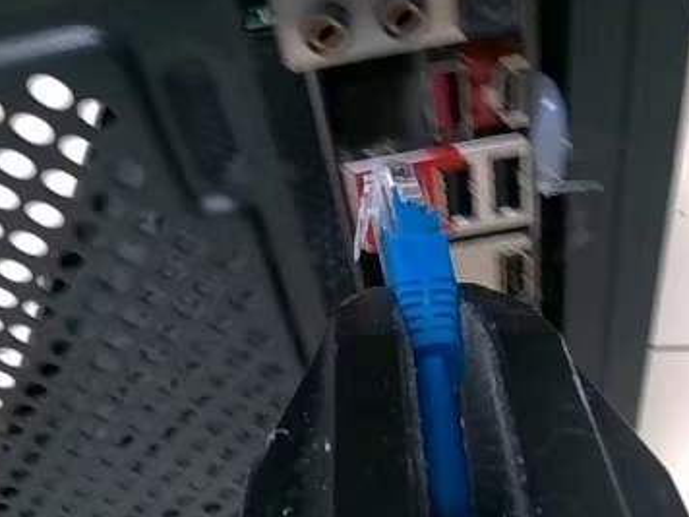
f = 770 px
Input: Roughly how far is the port located at (455, 190) from pixel (546, 459) in the actual scene?
Output: About 0.076 m
Input: What's the distance from my viewpoint to pixel (500, 22)?
Output: About 0.115 m
Input: So how far is pixel (430, 490) from pixel (525, 138)?
Output: About 0.075 m
Input: What's the camera's distance to the port located at (455, 190)?
Output: About 0.133 m
